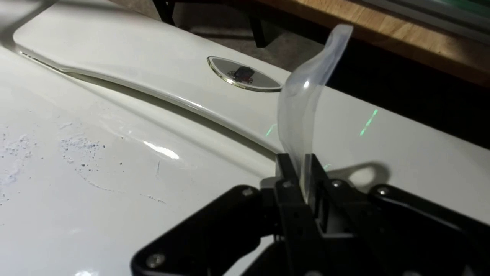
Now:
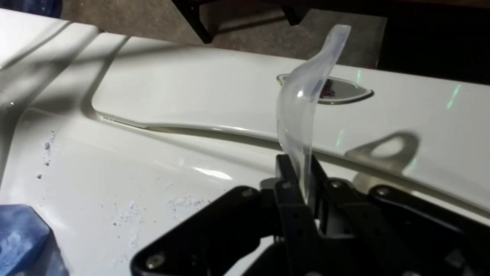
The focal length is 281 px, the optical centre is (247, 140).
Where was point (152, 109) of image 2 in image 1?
[76, 55]
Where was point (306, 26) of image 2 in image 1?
[271, 51]
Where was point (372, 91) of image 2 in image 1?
[283, 87]
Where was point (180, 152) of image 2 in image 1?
[89, 97]
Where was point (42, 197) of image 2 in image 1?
out of view
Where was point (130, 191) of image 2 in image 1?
[25, 125]
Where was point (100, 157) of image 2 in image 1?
[3, 86]
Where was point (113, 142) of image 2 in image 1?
[23, 74]
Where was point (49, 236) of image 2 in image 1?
out of view
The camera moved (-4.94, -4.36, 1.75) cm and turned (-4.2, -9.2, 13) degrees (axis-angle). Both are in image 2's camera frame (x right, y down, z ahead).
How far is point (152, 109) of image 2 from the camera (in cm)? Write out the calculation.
Same point in image 1: (76, 55)
Lens distortion: small
Corrected for the turn = (76, 55) rotated by (4.2, 9.2, -13) degrees = (114, 74)
Shift in x = 114 - 152 = -38 px
Pixels from centre = 114 - 247 = -133 px
Depth = (focal length * move right - pixels from centre * move ahead) / shift = (281 * (-4.94) - (-133) * 1.75) / (-38) = (-1388.14 - (-232.75)) / (-38) = -1155.39 / (-38) = 30.4 cm
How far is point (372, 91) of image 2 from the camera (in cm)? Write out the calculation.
Same point in image 1: (283, 87)
Lens distortion: small
Corrected for the turn = (283, 87) rotated by (4.2, 9.2, -13) degrees = (315, 51)
Shift in x = 315 - 372 = -57 px
Pixels from centre = 315 - 247 = 68 px
Depth = (focal length * move right - pixels from centre * move ahead) / shift = (281 * (-4.94) - 68 * 1.75) / (-57) = (-1388.14 - 119) / (-57) = -1507.14 / (-57) = 26.4 cm
